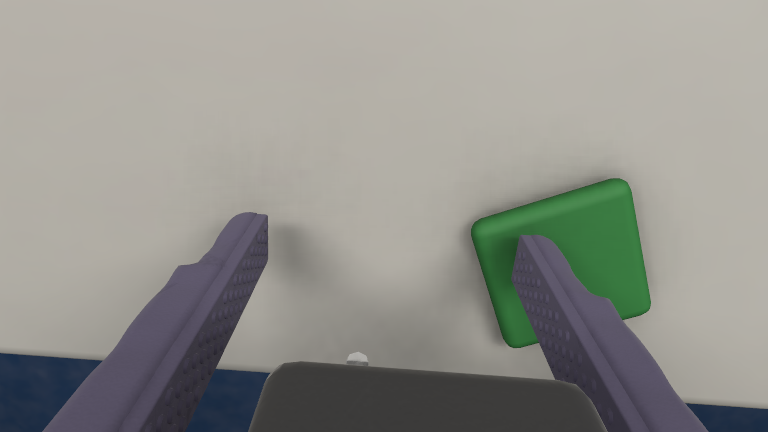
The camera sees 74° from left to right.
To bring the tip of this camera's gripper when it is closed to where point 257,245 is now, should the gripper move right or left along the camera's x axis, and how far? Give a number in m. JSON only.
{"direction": "left", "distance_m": 0.040}

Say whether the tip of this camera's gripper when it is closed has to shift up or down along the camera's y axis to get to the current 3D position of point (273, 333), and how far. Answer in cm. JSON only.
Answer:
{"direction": "down", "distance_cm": 3.6}

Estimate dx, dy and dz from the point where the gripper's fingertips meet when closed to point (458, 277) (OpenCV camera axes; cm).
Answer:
(2.5, 1.3, 2.3)

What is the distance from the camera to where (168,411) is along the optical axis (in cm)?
9.2

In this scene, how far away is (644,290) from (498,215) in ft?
0.195

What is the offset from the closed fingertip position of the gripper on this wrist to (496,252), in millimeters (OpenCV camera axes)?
(36, 2, 8)

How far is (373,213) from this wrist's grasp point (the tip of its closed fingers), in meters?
0.019

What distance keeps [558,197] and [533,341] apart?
0.056 metres

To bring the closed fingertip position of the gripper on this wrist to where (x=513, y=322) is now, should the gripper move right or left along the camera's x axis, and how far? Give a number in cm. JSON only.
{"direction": "right", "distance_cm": 4.4}

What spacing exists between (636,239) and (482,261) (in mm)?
52

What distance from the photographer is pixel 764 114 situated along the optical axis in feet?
0.548

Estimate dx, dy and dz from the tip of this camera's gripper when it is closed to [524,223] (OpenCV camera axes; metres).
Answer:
(0.044, -0.008, 0.004)

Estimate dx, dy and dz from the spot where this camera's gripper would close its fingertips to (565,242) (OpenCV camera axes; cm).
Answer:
(5.9, -0.1, 0.6)

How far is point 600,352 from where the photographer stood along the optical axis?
109 mm

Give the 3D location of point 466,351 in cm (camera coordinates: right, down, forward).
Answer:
(3.3, 5.4, 20.4)

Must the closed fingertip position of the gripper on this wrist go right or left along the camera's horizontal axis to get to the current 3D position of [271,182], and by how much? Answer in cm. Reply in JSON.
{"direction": "left", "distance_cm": 4.2}

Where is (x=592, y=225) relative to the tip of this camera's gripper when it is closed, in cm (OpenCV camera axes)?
(6.7, -0.7, 0.3)

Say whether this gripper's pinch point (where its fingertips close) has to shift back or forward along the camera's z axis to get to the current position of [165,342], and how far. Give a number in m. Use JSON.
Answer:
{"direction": "back", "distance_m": 0.069}

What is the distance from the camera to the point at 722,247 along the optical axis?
18.5cm

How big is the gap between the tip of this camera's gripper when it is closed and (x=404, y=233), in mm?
17
